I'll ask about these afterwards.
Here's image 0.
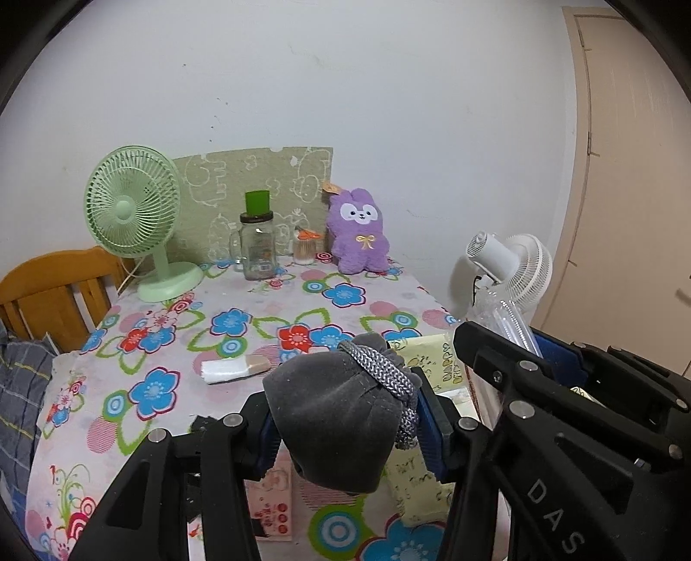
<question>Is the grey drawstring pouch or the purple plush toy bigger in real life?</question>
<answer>the purple plush toy</answer>
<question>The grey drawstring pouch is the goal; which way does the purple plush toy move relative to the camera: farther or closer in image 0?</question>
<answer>closer</answer>
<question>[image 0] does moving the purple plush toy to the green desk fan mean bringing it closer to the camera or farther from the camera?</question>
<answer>closer</answer>
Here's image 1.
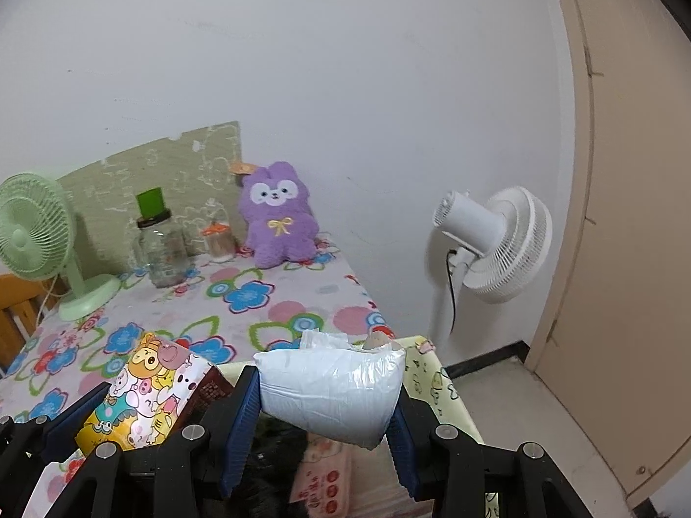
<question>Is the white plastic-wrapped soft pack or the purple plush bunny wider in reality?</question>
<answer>the purple plush bunny</answer>
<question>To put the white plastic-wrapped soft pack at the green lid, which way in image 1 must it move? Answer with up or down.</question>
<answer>up</answer>
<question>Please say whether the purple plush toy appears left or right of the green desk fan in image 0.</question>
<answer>right</answer>
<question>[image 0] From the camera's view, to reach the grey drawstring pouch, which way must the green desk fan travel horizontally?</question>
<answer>right</answer>
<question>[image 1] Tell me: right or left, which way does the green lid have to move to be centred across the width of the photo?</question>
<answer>right</answer>
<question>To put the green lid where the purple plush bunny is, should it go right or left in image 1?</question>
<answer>right</answer>
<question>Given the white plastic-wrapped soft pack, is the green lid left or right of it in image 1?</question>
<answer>left</answer>
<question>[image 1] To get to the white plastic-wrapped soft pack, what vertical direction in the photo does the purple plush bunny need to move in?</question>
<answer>down</answer>
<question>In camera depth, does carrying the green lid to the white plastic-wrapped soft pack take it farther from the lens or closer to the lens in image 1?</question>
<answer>closer</answer>
